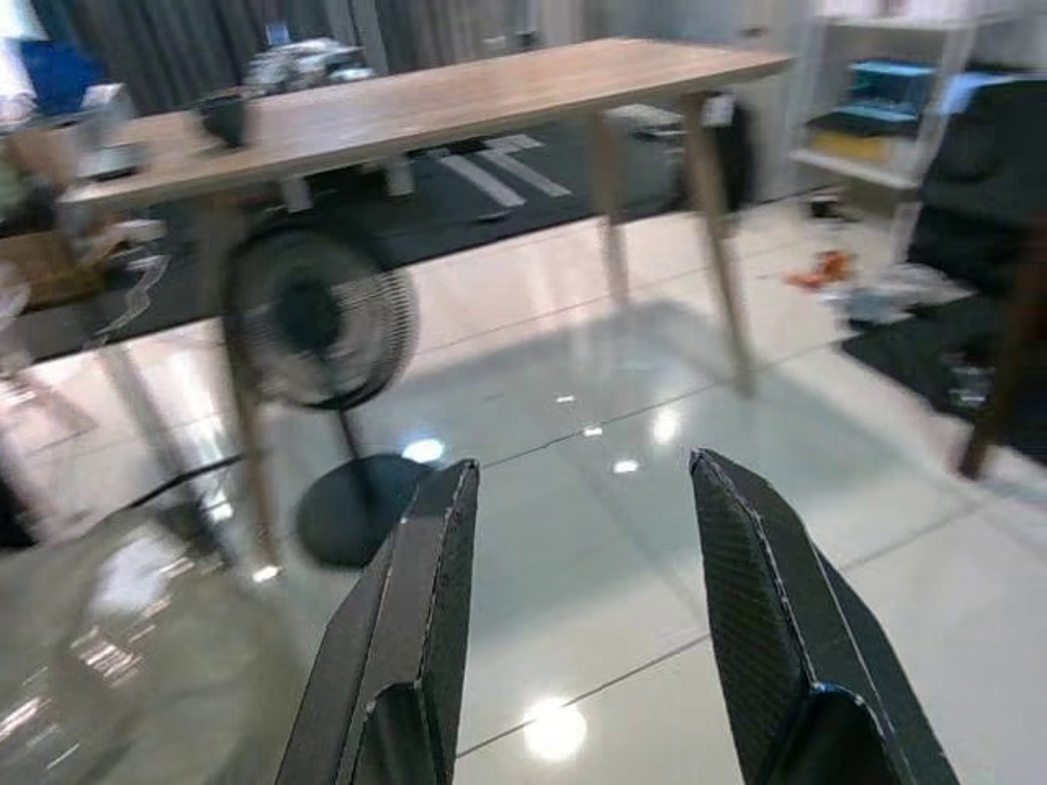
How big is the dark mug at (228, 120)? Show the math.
Real size ≈ 5.8 cm
Edges: (202, 120), (246, 120)
Size in pixels = 246 - 202 = 44 px
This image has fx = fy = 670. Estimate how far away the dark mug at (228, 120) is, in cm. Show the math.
Depth = focal length × real size / size in pixels = 670 × 5.8 / 44 = 88.3 cm
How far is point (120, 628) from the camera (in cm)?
66.6
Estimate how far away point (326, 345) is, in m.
1.01
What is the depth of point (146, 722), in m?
0.59
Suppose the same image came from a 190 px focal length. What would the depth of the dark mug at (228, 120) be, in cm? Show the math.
Depth = focal length × real size / size in pixels = 190 × 5.8 / 44 = 25.0 cm
